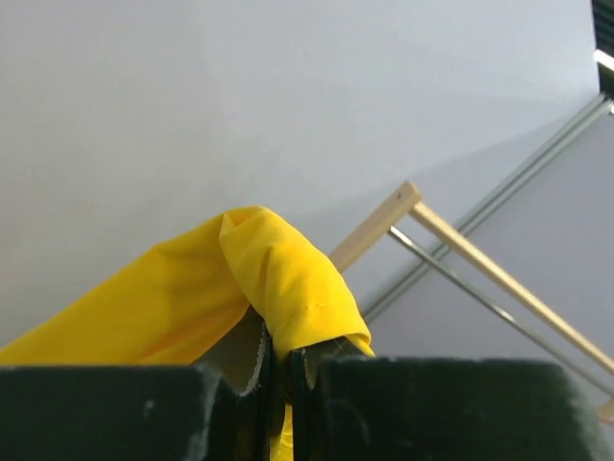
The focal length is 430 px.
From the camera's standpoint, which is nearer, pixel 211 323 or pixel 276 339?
pixel 276 339

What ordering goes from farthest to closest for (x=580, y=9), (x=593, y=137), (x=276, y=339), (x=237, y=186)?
(x=593, y=137)
(x=580, y=9)
(x=237, y=186)
(x=276, y=339)

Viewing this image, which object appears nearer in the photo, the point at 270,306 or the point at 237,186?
the point at 270,306

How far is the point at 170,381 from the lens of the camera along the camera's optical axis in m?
0.032

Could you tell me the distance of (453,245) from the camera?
0.452m

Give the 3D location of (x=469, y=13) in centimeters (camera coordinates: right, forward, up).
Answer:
(19.0, 50.8, 25.5)

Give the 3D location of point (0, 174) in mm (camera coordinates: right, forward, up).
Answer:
(-253, 343, 46)

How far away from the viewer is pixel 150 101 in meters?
0.370

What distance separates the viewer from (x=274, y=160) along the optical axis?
51.7 cm

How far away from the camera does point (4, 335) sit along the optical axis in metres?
0.487

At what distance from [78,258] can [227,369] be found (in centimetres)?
45.2

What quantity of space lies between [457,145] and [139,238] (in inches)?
21.35

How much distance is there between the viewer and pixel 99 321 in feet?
0.504

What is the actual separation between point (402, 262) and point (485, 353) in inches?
10.64

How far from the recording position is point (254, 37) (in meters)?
0.381

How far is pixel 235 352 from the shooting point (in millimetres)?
86

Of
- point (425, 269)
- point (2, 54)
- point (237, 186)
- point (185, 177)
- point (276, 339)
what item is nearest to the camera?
point (276, 339)

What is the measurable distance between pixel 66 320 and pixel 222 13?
11.25 inches

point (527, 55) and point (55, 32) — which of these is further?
point (527, 55)

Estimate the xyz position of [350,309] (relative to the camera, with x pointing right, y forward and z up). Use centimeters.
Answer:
(1.0, 10.2, -1.9)

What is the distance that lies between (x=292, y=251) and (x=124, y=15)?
0.288m

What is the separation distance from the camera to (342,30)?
1.402ft

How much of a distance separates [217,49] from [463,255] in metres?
0.320
